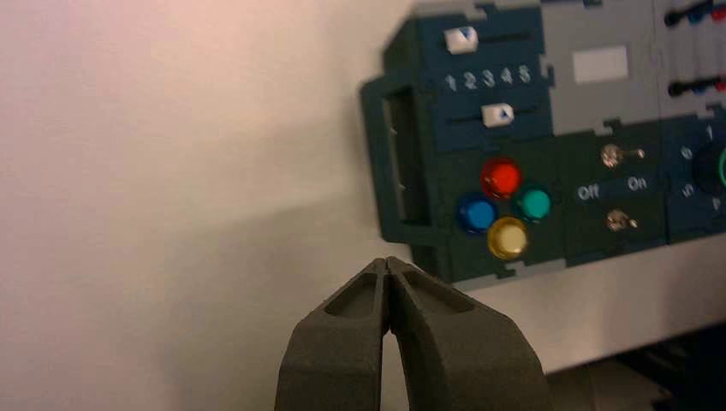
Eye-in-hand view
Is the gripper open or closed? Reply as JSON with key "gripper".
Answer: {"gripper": "closed"}
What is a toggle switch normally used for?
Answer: It is normally used to turn something on or off.
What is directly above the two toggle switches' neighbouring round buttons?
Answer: A dark blue panel with two white sliders and the numbers 1 to 5 is above the round buttons.
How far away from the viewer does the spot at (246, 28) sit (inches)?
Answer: It's 12.6 inches away.
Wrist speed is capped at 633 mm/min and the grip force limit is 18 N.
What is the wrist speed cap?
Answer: 633 mm/min
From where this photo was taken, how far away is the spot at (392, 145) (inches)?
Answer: 10.7 inches from the camera.
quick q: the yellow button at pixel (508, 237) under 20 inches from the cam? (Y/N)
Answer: Y.
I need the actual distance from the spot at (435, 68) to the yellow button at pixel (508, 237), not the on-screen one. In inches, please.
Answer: They're about 5.4 inches apart.
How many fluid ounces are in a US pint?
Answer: 16 US fluid ounces
